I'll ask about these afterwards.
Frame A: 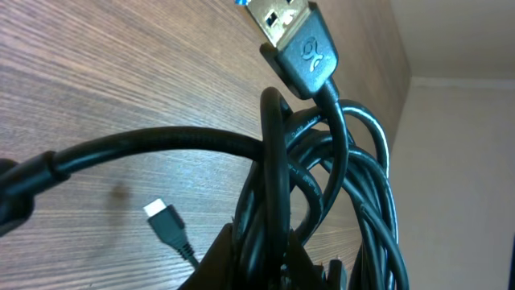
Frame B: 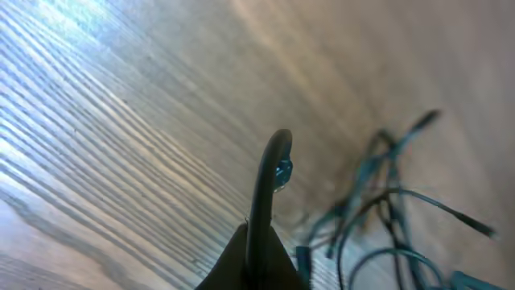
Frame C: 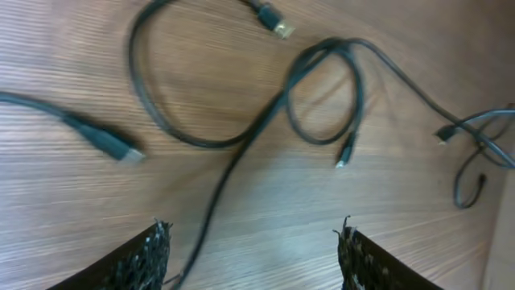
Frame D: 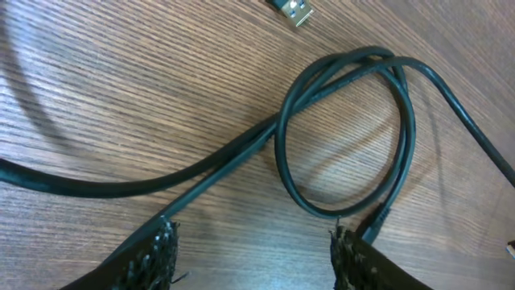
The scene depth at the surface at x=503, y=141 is 272 mm.
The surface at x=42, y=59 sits 98 mm from the camera.
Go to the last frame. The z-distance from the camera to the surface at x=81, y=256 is 115 mm.
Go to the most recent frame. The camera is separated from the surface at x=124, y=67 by 111 mm.
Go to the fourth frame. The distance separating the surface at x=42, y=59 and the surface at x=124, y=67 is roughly 28 mm.
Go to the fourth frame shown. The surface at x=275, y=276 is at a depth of 166 mm.
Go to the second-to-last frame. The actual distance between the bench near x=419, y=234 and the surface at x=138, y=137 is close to 484 mm.
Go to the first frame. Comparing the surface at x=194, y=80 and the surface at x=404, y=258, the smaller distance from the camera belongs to the surface at x=194, y=80.
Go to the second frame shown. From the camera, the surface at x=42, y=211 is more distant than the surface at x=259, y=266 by 142 mm.
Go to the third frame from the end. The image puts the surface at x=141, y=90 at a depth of 218 mm.
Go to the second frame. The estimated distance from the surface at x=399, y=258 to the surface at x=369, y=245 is 70 mm.
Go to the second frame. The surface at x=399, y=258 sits 384 mm from the camera.
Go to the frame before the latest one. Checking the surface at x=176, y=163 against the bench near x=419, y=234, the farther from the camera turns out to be the bench near x=419, y=234.
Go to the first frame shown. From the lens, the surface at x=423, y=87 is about 815 mm away.
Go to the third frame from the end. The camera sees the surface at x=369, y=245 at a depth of 355 mm.
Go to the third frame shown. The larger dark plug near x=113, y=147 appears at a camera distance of 177 mm.
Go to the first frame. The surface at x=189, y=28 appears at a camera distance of 213 mm.
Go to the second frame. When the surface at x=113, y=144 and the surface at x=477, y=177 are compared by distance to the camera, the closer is the surface at x=113, y=144.
